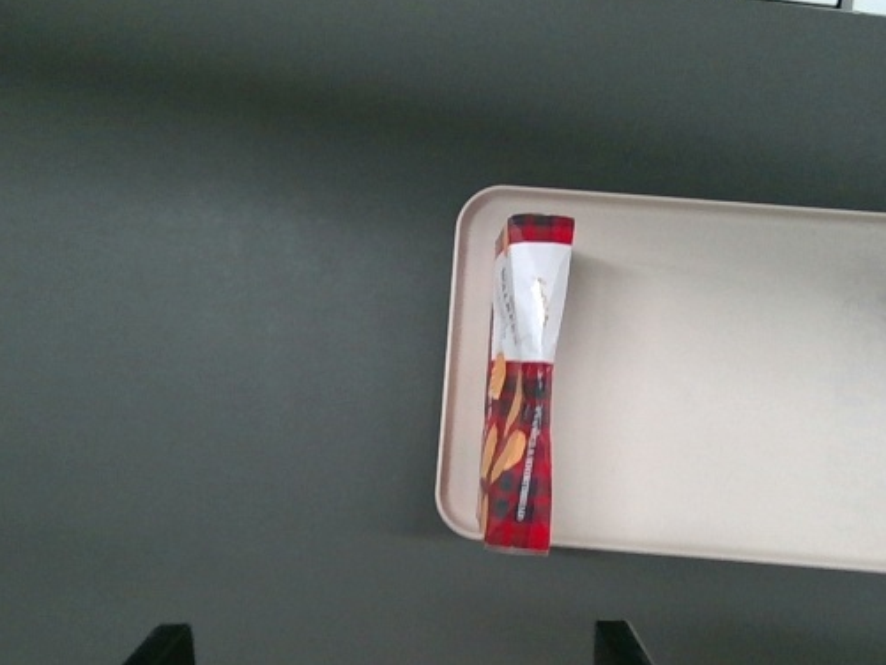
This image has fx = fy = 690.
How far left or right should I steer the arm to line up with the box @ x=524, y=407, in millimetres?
right: 65 millimetres

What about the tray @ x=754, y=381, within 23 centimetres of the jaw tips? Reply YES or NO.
NO

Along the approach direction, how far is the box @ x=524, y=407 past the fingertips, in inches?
10 inches

